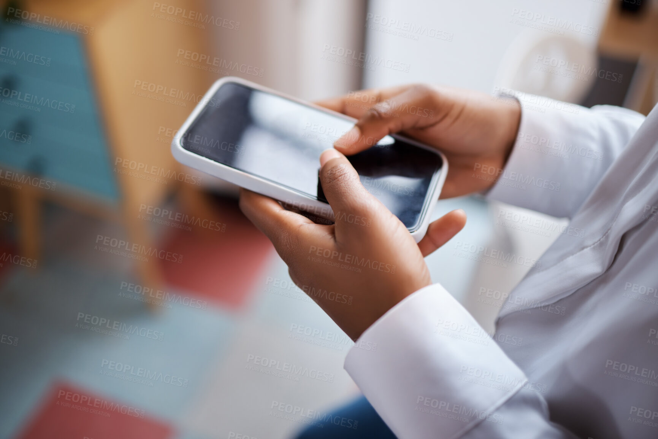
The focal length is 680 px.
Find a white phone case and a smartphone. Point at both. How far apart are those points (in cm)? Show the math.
White phone case: pixel (283, 191), depth ≈ 34.6 cm
Smartphone: pixel (295, 147), depth ≈ 36.6 cm
Offset in the image plane ≈ 2.5 cm
Depth offset = 36.6 - 34.6 = 2.0 cm
Total distance = √(offset in the image plane² + depth offset²) = √(2.5² + 2.0²) = 3.2 cm
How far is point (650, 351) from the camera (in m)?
0.262
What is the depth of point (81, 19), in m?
0.464
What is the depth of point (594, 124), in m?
0.367
